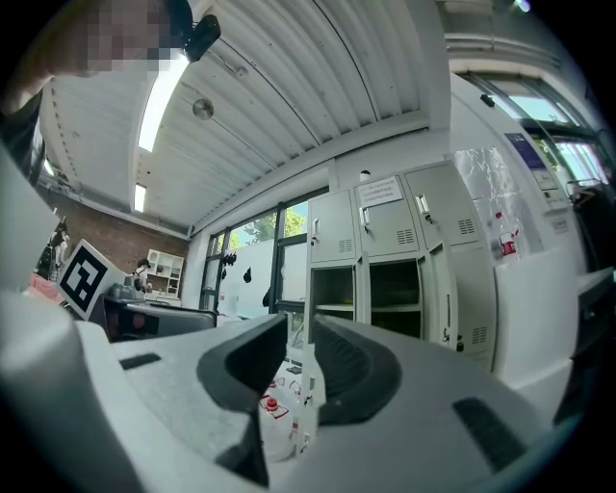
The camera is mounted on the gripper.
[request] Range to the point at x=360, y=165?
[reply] approximately 1.330m
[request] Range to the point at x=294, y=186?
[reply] approximately 1.880m
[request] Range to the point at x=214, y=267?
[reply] approximately 3.056m
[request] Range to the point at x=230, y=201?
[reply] approximately 2.525m
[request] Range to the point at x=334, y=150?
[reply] approximately 1.440m
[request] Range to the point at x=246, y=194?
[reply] approximately 2.225m
